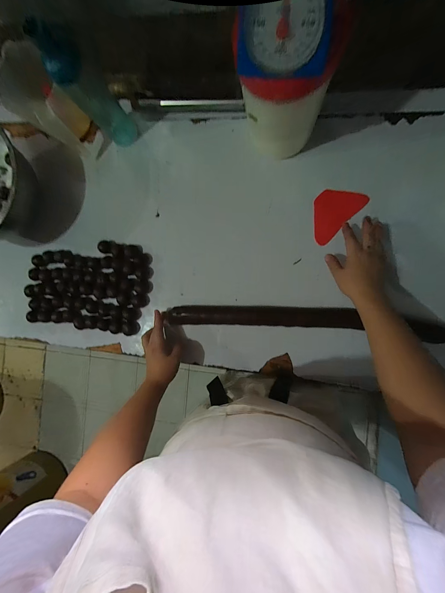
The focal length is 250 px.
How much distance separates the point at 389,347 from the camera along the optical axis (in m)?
0.384

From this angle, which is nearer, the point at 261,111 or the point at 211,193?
the point at 261,111

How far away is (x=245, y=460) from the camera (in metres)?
0.244

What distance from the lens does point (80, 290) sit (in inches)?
25.63

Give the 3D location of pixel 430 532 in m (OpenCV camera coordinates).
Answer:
(0.150, 0.170, 0.180)

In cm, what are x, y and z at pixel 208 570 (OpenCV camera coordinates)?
(-0.9, 17.7, 16.1)

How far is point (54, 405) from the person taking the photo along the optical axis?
1.492 meters

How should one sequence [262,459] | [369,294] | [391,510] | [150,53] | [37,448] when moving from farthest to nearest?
[37,448]
[150,53]
[369,294]
[262,459]
[391,510]

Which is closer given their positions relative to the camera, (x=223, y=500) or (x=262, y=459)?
(x=223, y=500)

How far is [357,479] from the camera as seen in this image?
212 millimetres

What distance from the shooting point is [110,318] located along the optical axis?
2.095 feet

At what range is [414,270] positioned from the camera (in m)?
0.544

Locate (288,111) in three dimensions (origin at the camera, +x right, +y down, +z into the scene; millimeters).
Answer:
(127, -354, 478)

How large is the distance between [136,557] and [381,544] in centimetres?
15.9

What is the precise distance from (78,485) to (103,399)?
48.79 inches

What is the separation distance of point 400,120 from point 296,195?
25.7 centimetres

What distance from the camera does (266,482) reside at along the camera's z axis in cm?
21.9

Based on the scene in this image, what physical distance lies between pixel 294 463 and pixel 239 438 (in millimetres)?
73

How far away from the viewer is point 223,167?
1.987 ft

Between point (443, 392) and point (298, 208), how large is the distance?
42.7cm

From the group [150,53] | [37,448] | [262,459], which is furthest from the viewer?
[37,448]

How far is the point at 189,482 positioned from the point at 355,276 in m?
0.417

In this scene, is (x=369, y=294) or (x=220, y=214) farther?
(x=220, y=214)
